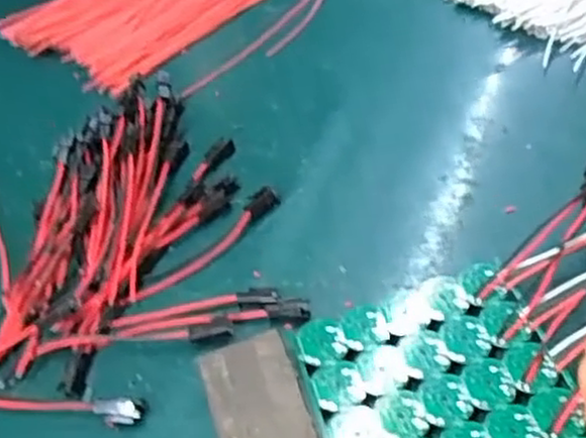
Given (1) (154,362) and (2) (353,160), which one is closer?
(1) (154,362)

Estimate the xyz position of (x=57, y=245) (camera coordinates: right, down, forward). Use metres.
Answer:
(-0.110, 0.013, 0.365)

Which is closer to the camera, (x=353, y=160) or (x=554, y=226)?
(x=554, y=226)

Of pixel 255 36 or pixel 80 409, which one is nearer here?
pixel 80 409

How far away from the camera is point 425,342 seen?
0.974 feet

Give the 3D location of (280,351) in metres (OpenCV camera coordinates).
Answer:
(-0.005, 0.053, 0.297)

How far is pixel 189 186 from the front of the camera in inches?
14.94

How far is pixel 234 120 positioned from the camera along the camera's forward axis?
42.0 centimetres

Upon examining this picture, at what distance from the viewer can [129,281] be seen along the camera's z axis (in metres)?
0.35

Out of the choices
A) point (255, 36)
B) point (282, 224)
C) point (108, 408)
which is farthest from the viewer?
point (255, 36)

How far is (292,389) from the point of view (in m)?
0.28

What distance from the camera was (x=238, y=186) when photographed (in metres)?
0.39

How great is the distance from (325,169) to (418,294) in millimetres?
100

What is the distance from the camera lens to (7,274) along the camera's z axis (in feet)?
1.20

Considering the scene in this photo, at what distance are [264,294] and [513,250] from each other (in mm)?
113

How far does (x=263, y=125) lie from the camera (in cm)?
41.5

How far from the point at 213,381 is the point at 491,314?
0.381 feet

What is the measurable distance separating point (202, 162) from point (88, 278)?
0.09 metres

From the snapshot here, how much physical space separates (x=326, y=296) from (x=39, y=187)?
0.562 feet

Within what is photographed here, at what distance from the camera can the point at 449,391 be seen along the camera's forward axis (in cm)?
28.0

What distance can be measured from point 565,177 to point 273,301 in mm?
154

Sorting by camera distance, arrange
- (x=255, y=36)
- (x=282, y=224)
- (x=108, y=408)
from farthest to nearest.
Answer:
(x=255, y=36)
(x=282, y=224)
(x=108, y=408)

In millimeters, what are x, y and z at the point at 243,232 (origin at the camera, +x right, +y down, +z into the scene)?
(-23, 7, 363)
